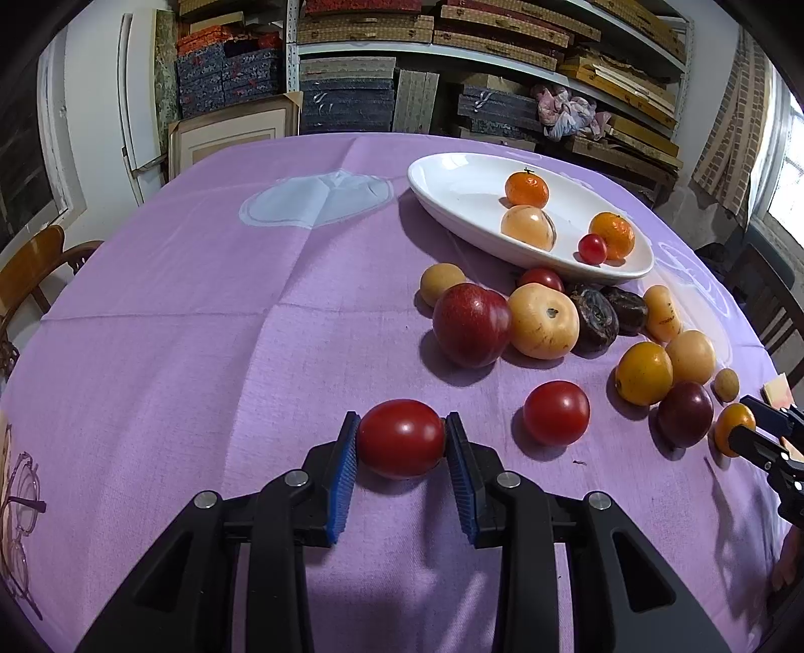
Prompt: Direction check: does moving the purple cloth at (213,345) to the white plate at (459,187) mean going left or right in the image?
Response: right

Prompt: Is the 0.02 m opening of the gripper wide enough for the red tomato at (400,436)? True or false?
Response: false

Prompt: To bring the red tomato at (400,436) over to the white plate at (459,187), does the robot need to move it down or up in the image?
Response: up

